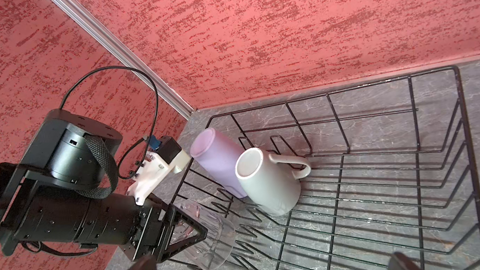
Input: Which way — left or right — should the gripper slide to avoid the lilac tumbler at pixel <215, 151>?
Output: Right
Input: If the gripper's fingertips can travel only 10 centimetres, is the mug at pixel <269, 180> out of reach? Write 1 for yes and 0 for no.
Output: 1
Input: Would the gripper fingertips undershoot the lilac tumbler at pixel <215, 151> given a forward move of 20 centimetres? Write 1 for yes and 0 for no.
Output: 1
